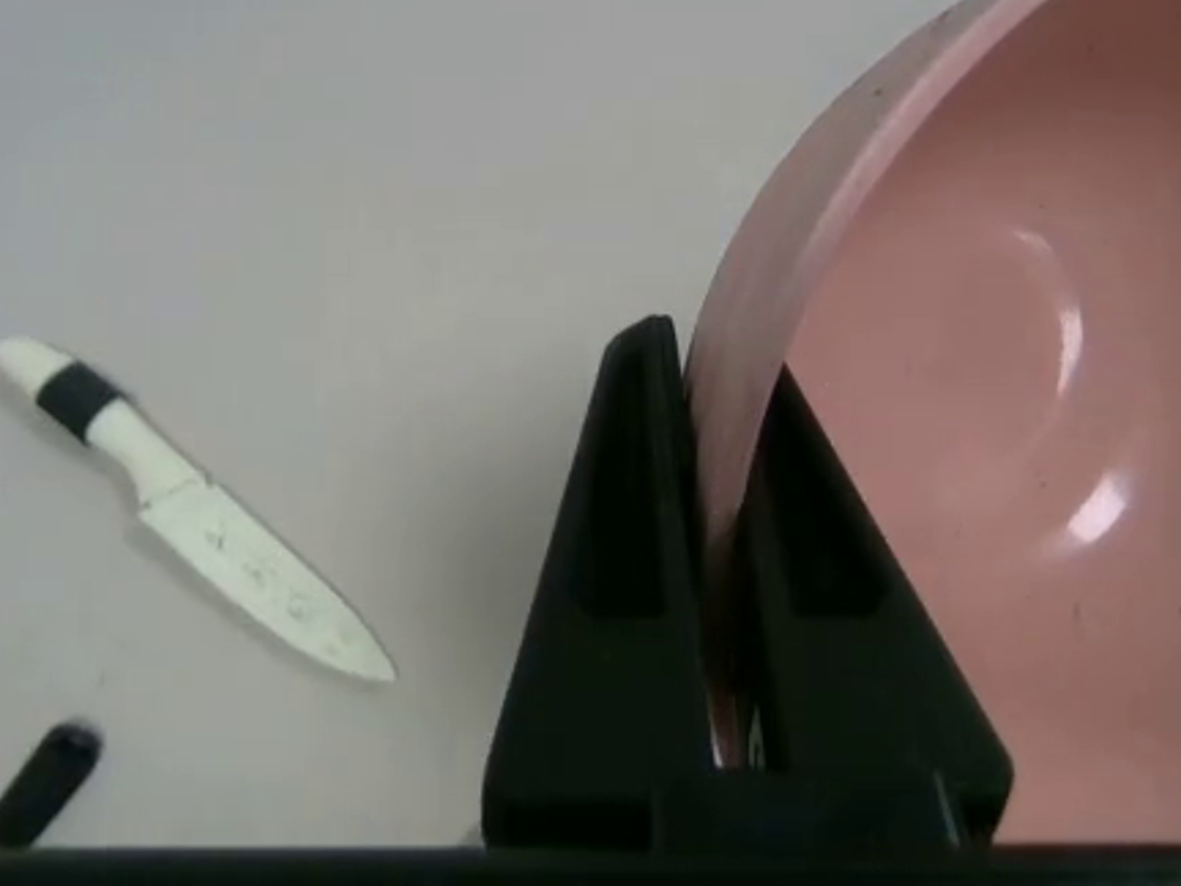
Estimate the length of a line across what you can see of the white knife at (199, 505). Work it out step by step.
Physical span: about 2.9 cm
Edges: (164, 543), (220, 484)
Apparent span = sqrt((220 - 164)^2 + (543 - 484)^2) = 81 px
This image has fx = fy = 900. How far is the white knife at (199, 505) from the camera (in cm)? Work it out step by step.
Depth = focal length * physical span / apparent span = 900 * 2.9 / 81 = 32.2 cm
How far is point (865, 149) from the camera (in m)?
0.08
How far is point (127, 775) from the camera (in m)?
0.29
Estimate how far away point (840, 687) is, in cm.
7.1
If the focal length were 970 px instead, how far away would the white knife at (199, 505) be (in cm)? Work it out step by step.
Depth = focal length * physical span / apparent span = 970 * 2.9 / 81 = 34.7 cm
